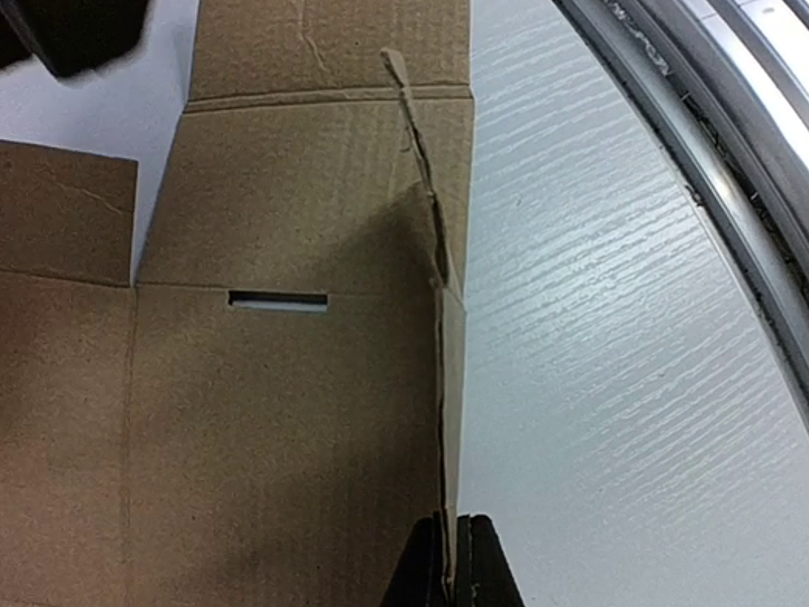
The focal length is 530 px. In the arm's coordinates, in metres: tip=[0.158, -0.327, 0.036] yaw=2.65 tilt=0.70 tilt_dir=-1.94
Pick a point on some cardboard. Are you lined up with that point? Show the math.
Cardboard: pixel (217, 442)
Where the gripper would land if lowered vertically: (465, 511)
Offset right in the image ≈ -0.065 m
Offset up in the image ≈ 0.015 m
Image right, in the arm's axes = (cos(yaw), sin(yaw)) = (cos(2.65), sin(2.65)) = (-0.882, 0.472)
Image up, in the arm's axes = (-sin(yaw), cos(yaw)) = (-0.472, -0.882)
Move = offset right · image right + offset up · image up = -0.065 · (-0.882, 0.472) + 0.015 · (-0.472, -0.882) = (0.050, -0.044) m
Goal = tip + move = (0.158, -0.327) + (0.050, -0.044) = (0.208, -0.371) m
Distance to move = √(0.050² + (-0.044)²) = 0.067 m
Lined up (within 0.02 m)? 0.067 ≥ 0.02, so no
